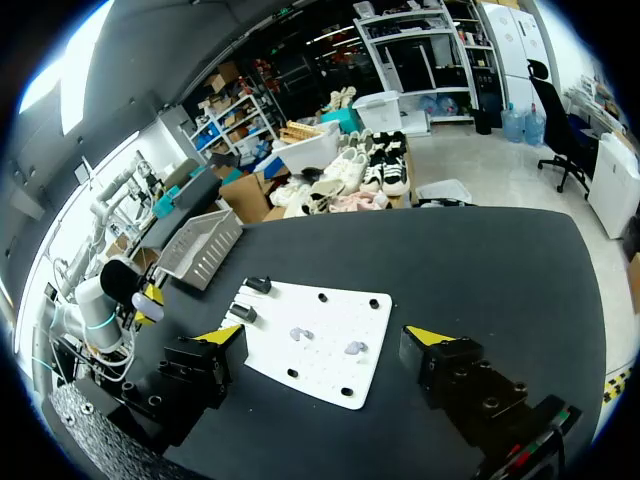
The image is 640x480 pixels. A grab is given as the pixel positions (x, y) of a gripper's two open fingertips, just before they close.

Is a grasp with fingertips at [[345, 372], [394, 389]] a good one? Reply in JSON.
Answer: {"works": false, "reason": "misses"}

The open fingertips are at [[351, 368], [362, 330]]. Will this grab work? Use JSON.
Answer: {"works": true}

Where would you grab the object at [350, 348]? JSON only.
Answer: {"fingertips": [[343, 362], [369, 335]]}

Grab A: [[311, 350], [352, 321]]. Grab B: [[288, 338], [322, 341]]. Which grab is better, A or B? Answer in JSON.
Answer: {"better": "B", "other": "misses"}

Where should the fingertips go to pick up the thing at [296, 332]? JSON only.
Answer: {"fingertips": [[289, 351], [323, 325]]}

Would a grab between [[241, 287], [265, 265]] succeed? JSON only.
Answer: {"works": false, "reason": "misses"}

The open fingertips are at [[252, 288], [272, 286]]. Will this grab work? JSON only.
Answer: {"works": false, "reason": "too_narrow"}

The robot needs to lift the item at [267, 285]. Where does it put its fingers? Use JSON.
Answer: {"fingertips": [[247, 299], [273, 275]]}

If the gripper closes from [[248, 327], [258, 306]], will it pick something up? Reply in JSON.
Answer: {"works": true}

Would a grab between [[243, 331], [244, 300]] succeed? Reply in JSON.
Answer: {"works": true}

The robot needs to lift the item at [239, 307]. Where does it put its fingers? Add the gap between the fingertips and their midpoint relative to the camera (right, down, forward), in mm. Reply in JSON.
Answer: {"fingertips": [[234, 323], [261, 306]], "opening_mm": 65, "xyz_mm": [-137, 114, 345]}

